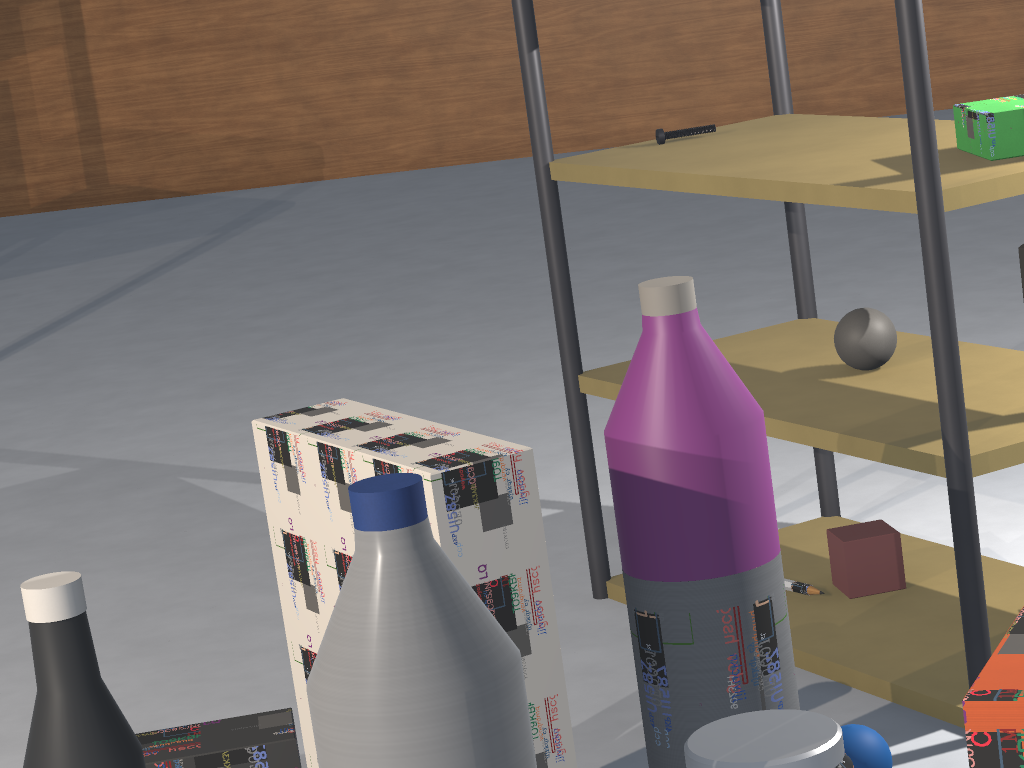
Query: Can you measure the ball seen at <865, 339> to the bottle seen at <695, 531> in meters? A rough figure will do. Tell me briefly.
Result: About 0.4 metres.
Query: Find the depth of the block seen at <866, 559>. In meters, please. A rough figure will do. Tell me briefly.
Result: Depth: 1.8 metres.
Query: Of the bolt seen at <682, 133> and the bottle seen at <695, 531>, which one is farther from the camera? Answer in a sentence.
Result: I'd go with the bolt.
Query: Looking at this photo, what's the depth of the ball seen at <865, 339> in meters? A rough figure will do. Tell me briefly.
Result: Looks like 1.8 metres.
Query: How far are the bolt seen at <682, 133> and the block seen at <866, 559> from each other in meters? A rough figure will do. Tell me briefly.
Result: 0.3 metres
